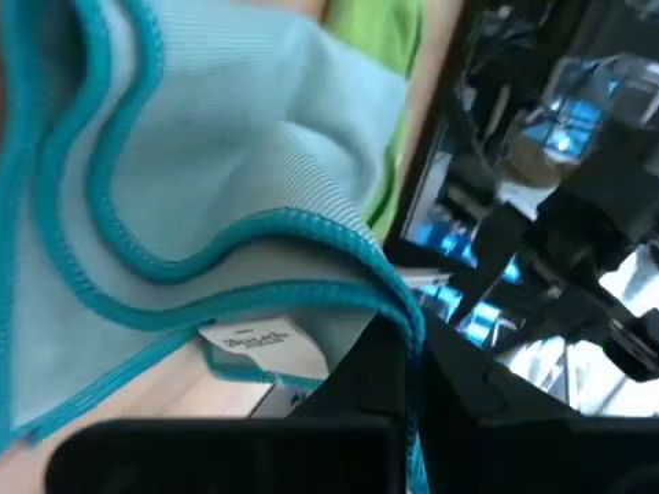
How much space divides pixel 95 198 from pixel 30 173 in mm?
19

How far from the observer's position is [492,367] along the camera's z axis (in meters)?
0.071

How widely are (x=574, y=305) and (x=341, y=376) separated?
0.232 meters

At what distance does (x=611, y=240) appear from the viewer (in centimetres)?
25.7

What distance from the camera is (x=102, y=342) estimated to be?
6.13 inches

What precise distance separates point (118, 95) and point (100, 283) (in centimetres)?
5.8

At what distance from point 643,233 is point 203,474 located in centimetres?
29.6

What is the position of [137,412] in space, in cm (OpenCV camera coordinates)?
(-8.4, 7.3, 20.1)

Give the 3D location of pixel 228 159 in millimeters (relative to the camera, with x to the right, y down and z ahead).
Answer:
(-37, -32, 167)

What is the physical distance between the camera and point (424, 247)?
2.073 ft

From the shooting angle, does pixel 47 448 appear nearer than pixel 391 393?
No

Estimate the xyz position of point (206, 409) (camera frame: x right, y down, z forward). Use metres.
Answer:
(-0.074, 0.099, 0.274)

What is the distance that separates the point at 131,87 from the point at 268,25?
0.208ft

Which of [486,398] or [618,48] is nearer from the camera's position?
[486,398]

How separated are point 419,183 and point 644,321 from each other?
38.6 cm

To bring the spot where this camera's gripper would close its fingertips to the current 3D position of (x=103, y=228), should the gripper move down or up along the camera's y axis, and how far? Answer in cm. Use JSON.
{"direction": "up", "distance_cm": 2.5}

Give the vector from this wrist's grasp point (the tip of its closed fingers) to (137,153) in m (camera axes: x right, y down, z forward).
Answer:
(-0.074, -0.048, 0.026)

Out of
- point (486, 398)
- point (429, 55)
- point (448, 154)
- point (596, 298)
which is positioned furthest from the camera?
point (448, 154)

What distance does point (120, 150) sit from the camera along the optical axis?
0.124 m

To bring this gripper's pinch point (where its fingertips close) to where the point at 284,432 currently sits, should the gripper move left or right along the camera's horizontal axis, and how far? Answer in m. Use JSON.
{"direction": "left", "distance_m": 0.022}

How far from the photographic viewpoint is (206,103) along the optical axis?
14.6 cm

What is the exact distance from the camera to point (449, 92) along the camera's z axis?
0.541m

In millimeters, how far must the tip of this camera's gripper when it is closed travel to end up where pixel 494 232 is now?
193

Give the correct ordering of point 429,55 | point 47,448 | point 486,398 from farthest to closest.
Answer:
1. point 429,55
2. point 47,448
3. point 486,398

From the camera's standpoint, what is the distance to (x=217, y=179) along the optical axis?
16.6cm

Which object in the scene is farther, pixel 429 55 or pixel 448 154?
pixel 448 154

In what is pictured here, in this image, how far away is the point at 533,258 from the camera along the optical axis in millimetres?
280
